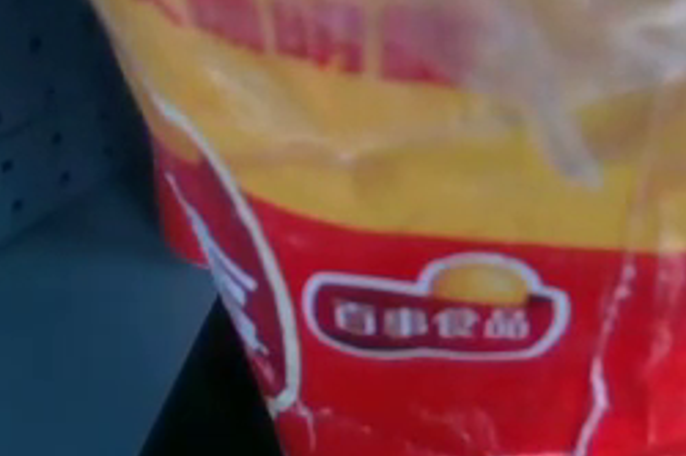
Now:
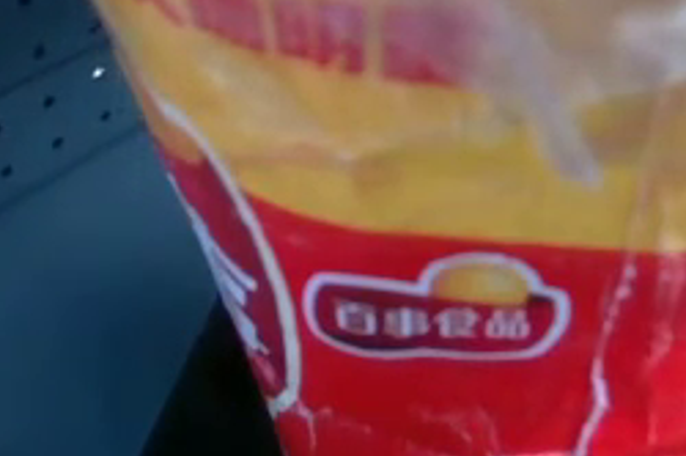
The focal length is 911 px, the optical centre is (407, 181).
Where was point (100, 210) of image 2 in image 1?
[62, 269]
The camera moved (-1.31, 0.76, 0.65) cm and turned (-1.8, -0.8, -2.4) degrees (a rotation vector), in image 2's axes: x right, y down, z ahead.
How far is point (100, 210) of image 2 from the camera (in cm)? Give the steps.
Match in image 1: (62, 269)
Lens distortion: small
Corrected for the turn = (62, 269) rotated by (1.8, 0.8, 2.4) degrees = (74, 226)
Parallax in x = 74 - 100 = -26 px
Pixels from centre = 74 - 407 = -333 px
Depth = (focal length · move right - pixels from centre · move ahead) / parallax = (911 · (-1.31) - (-333) · 0.65) / (-26) = (-1193.41 - (-216.45)) / (-26) = -976.96 / (-26) = 37.6 cm
